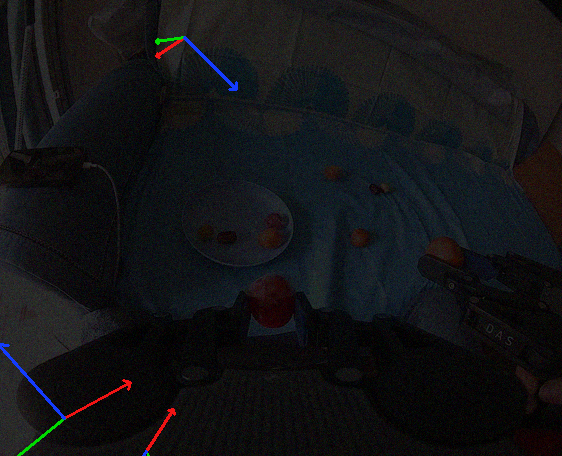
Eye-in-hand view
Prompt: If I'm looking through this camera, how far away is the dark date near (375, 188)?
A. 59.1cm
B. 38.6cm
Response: A

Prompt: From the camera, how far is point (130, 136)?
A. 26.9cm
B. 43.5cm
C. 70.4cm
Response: B

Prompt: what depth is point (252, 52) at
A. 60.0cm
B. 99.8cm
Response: A

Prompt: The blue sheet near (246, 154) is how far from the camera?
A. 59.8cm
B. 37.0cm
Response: A

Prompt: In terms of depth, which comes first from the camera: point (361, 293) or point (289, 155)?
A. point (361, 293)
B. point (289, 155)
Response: A

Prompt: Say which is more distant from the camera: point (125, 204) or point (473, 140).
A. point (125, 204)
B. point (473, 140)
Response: B

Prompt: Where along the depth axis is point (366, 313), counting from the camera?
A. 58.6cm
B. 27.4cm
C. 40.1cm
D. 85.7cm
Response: C

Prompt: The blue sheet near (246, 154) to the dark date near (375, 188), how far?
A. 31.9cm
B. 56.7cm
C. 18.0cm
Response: A

